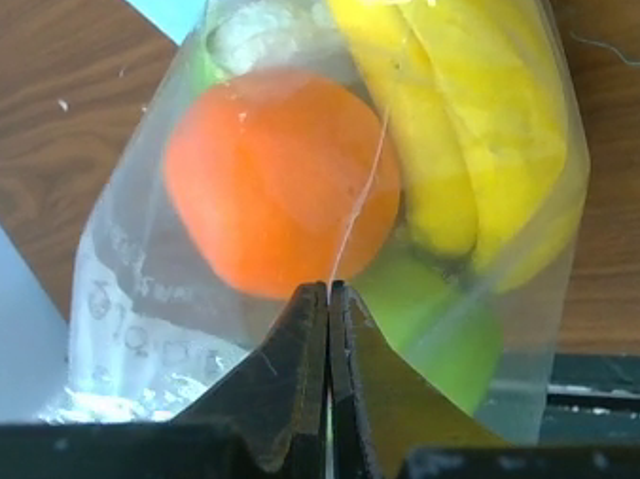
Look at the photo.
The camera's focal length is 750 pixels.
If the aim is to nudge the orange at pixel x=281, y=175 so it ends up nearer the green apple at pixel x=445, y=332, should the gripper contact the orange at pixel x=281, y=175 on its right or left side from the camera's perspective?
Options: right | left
left
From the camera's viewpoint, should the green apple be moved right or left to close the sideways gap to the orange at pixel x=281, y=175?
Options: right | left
left
